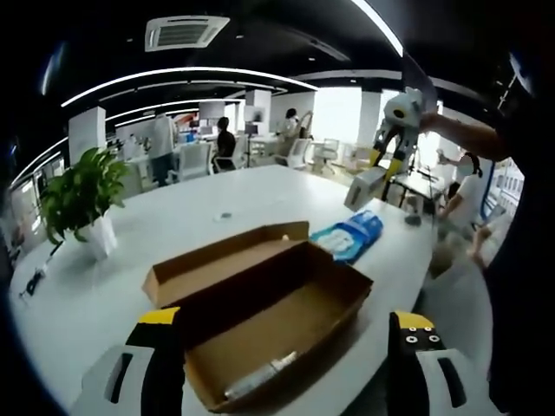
- viewer distance to the white table seen at (x=173, y=221): 0.56 m
- Euclidean distance the blue packet seen at (x=350, y=236) to the carton seen at (x=364, y=185): 0.24 m
- z offset the blue packet seen at (x=350, y=236) from the carton seen at (x=364, y=185): 0.21 m
- farther one between the open brown shoe box seen at (x=260, y=300) and the point at (x=353, y=112): The point at (x=353, y=112)
